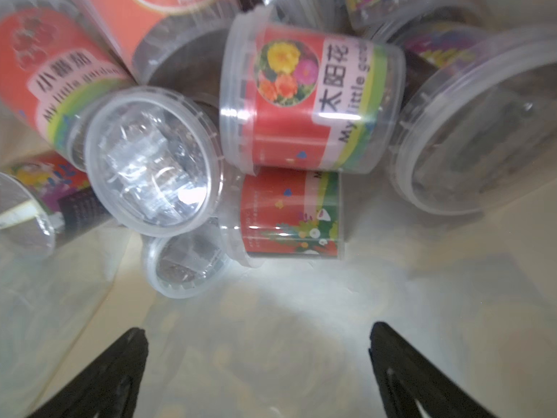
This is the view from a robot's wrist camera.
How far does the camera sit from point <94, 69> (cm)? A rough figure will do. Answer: 11
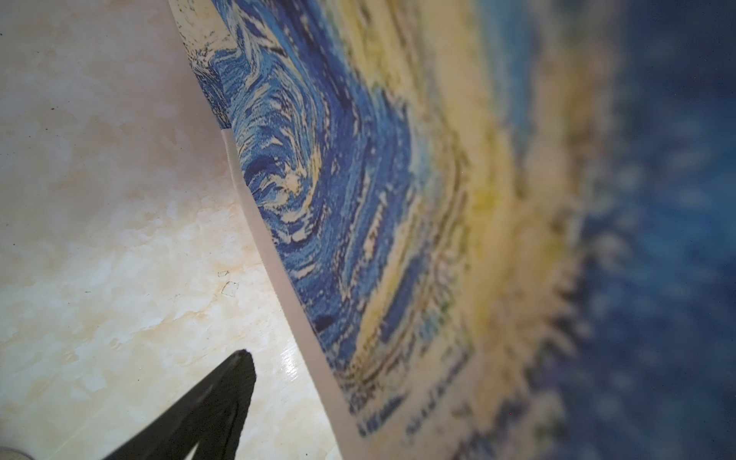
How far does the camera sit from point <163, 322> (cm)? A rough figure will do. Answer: 22
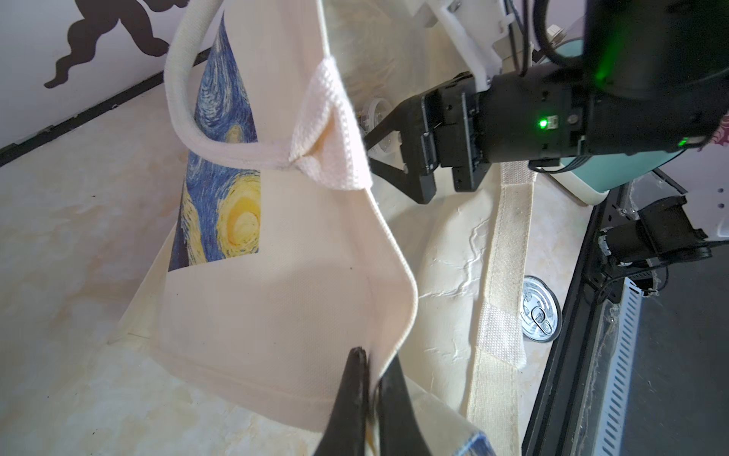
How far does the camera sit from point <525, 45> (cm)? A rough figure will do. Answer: 16
